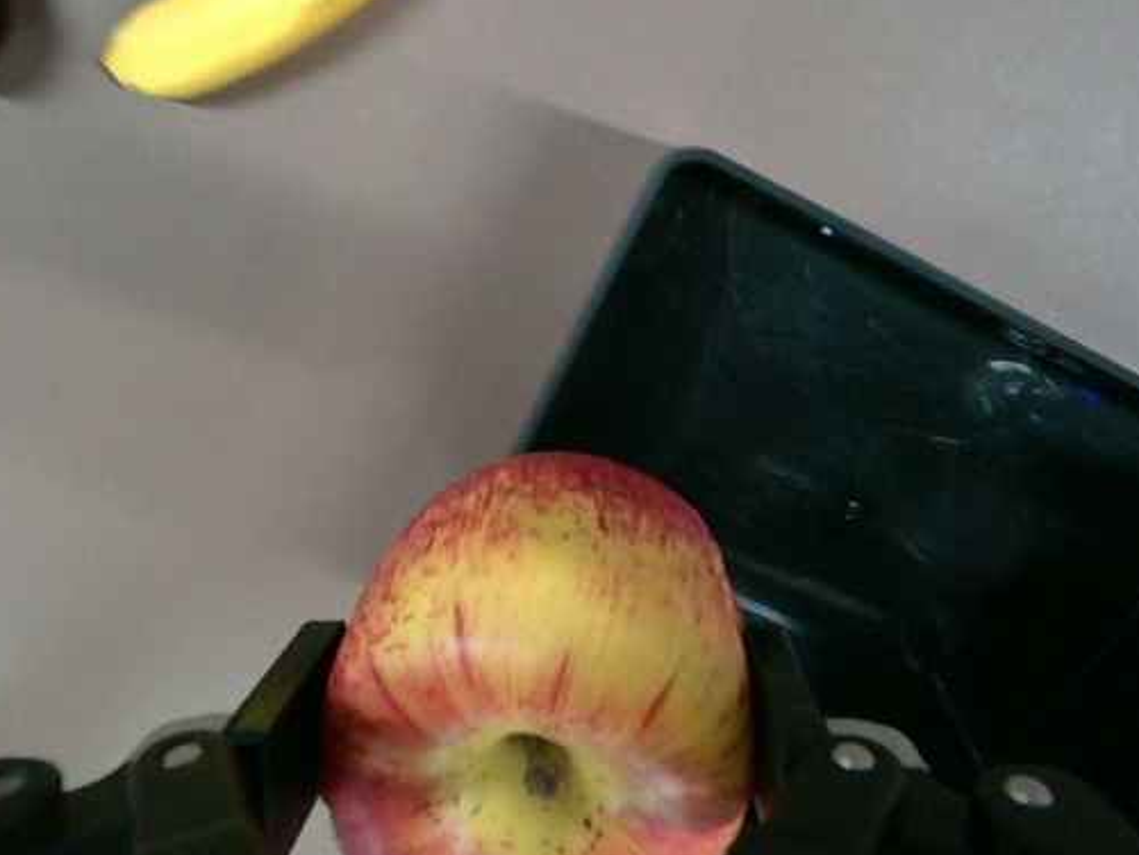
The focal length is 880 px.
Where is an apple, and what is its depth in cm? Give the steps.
Location: (537, 719)
Edges: (333, 671), (746, 671)
Span in pixels = 746 − 333 = 413 px
Actual span ≈ 6.3 cm
Distance from the camera = focal length × actual span ÷ span in pixels = 880 × 6.3 ÷ 413 = 13.4 cm
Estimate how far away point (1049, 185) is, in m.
0.363
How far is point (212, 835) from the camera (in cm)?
9.0
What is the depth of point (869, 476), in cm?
40.6
